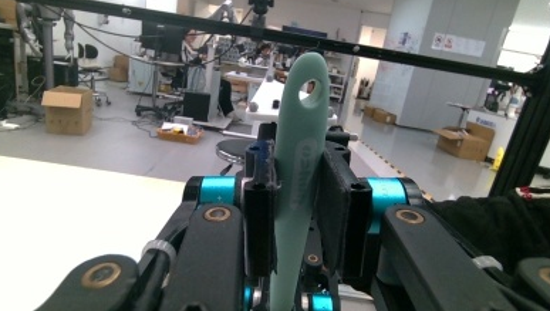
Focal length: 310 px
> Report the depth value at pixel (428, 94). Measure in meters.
I'd say 4.679 meters.
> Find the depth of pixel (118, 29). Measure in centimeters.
Close to 375.0 centimeters.
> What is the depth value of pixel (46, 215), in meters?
Roughly 0.431 meters from the viewpoint.
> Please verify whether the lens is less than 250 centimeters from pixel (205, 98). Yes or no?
no
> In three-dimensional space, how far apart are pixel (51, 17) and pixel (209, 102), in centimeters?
My estimate is 171.5 centimeters.
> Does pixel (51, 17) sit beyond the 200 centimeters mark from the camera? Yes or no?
yes
